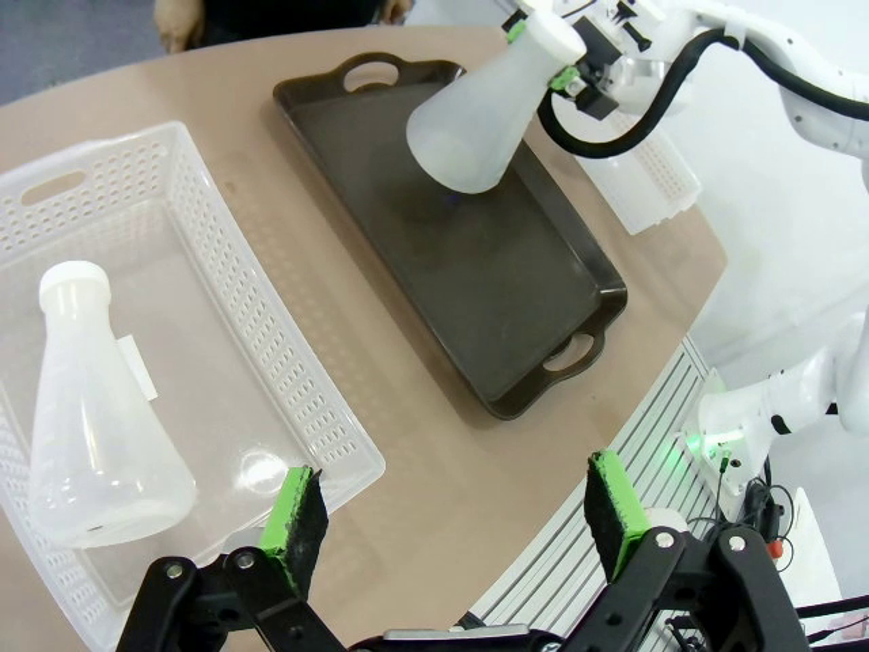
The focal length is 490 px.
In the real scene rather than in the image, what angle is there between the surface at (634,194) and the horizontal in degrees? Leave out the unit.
89
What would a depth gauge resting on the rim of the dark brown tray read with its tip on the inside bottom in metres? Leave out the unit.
0.024
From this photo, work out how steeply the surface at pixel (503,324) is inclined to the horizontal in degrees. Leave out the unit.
1
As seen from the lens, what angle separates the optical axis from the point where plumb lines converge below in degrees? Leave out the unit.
37
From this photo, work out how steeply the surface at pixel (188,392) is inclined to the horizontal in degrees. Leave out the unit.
1
